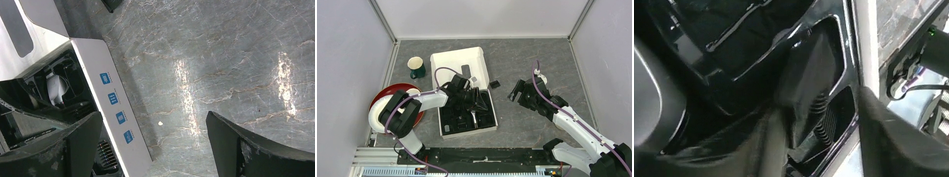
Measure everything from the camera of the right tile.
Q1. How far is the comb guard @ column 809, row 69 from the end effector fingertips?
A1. Right now, the comb guard @ column 809, row 69 is 1.4 inches from the gripper tips.

